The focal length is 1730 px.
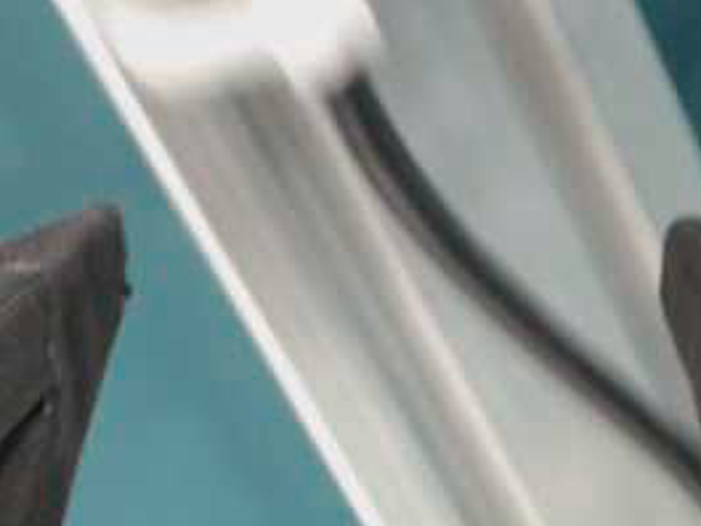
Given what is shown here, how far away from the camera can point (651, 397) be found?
25.2 cm

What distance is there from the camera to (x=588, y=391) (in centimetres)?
24.8

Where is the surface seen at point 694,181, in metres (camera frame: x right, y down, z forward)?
(0.049, -0.012, 0.246)

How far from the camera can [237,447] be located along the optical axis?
0.814ft

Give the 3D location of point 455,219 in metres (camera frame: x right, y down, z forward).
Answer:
(0.014, -0.006, 0.235)

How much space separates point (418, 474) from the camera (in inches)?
9.71

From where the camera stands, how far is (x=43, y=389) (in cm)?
13.2

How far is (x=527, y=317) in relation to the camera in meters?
0.242

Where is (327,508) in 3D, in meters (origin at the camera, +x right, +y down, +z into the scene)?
(-0.003, 0.036, 0.254)

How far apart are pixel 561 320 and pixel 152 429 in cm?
6.0

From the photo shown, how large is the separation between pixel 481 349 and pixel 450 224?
0.068 ft

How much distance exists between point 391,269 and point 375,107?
24 millimetres

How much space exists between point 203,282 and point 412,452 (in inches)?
1.51

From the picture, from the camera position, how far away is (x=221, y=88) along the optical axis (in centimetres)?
22.2

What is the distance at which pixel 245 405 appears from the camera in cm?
24.6

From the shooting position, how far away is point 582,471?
25.3 centimetres
